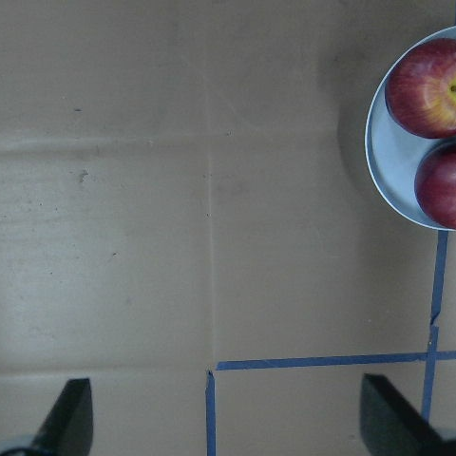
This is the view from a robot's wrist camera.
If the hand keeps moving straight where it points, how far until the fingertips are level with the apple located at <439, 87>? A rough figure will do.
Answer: 8 inches forward.
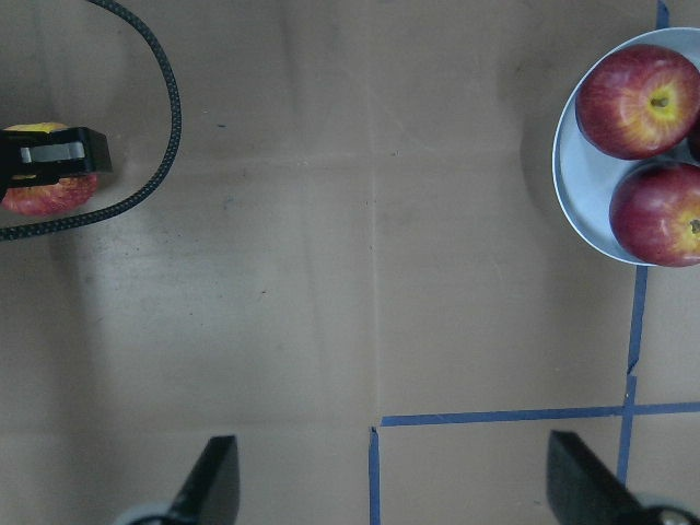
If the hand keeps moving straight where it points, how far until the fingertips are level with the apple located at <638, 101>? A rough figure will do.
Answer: 8 inches forward.
